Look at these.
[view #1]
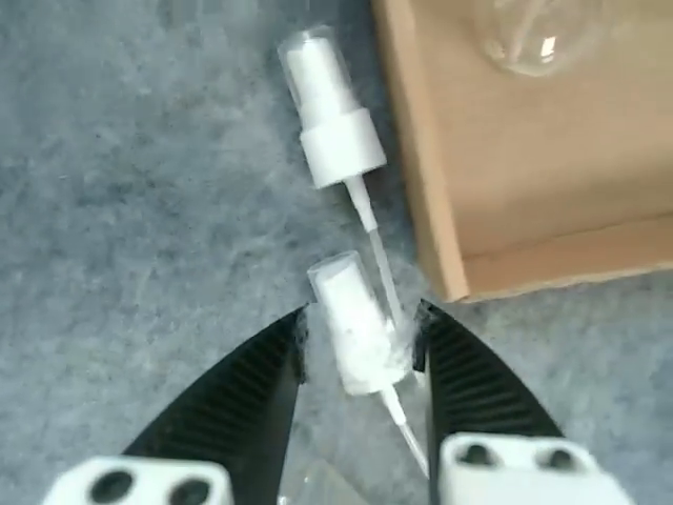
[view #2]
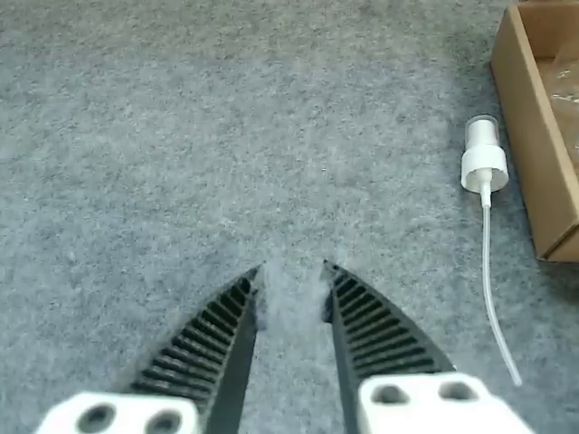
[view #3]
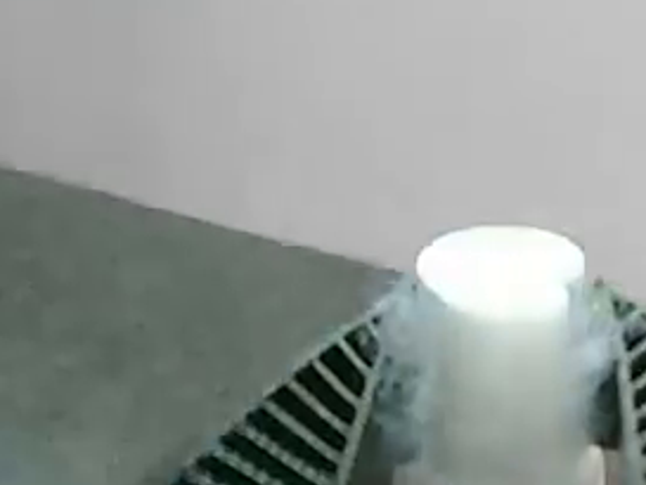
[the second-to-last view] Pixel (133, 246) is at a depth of 22.6 centimetres.
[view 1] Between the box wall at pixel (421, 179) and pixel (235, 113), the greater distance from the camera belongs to pixel (235, 113).
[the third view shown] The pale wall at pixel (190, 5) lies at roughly 51.0 centimetres from the camera.
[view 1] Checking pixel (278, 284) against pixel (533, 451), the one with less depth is pixel (533, 451).
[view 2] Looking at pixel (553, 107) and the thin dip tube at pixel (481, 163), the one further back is pixel (553, 107).
